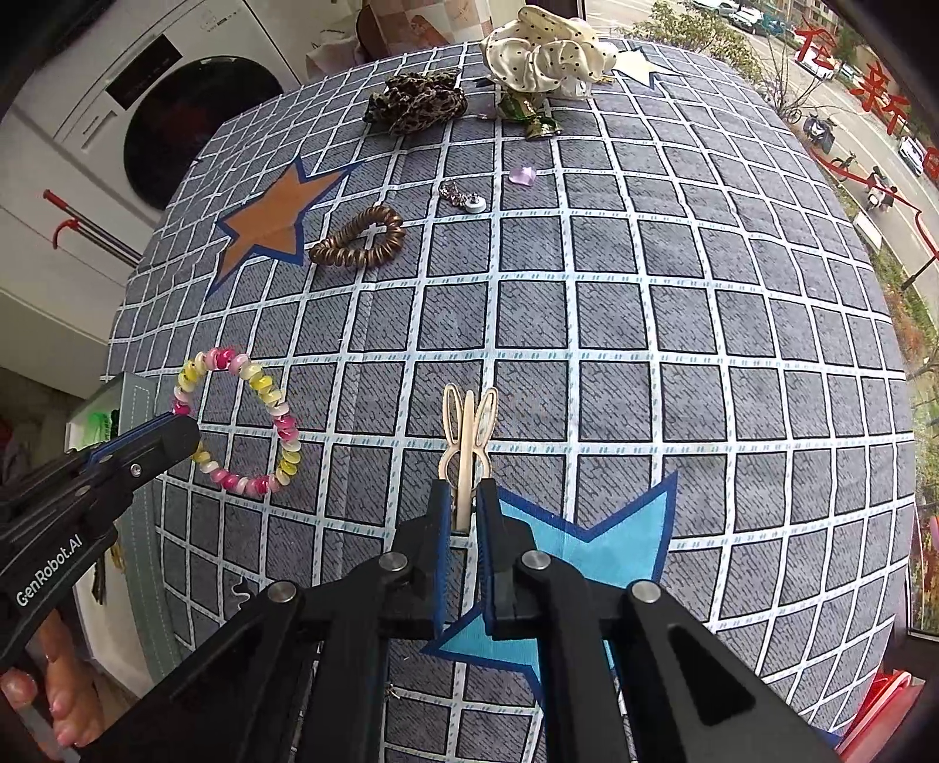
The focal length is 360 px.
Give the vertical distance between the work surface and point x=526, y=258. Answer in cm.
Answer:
About 0.0 centimetres
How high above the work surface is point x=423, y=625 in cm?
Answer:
About 9.0 centimetres
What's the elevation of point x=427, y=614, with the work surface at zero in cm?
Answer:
About 8.9 centimetres
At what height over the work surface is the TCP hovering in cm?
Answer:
About 2.7 centimetres
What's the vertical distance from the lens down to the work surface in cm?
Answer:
About 15.8 centimetres
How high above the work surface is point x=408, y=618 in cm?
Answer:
About 9.1 centimetres
